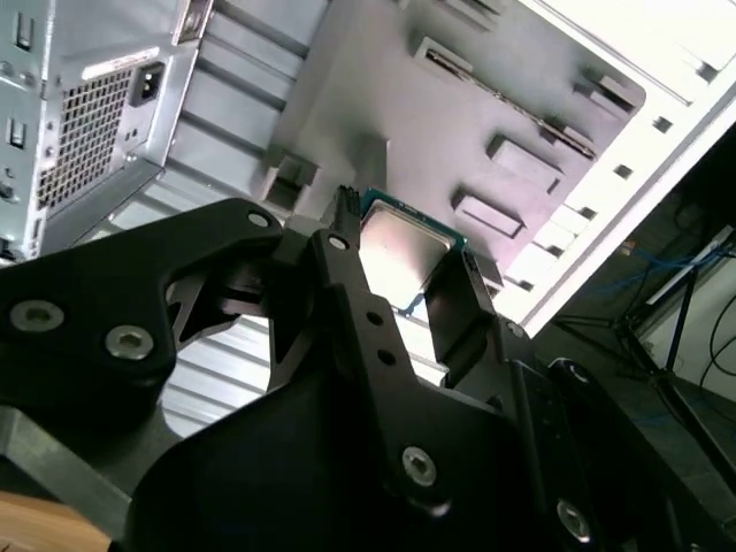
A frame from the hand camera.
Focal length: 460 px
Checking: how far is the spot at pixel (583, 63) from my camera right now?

Approx. 11.8 inches.

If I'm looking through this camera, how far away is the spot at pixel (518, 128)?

Approx. 12.7 inches.

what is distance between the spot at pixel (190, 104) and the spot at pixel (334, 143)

Approx. 4.2 inches.

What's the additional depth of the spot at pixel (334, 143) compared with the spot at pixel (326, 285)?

Approx. 9.4 inches.

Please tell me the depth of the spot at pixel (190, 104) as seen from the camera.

Approx. 12.8 inches.

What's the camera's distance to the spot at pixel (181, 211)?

Approx. 14.6 inches.

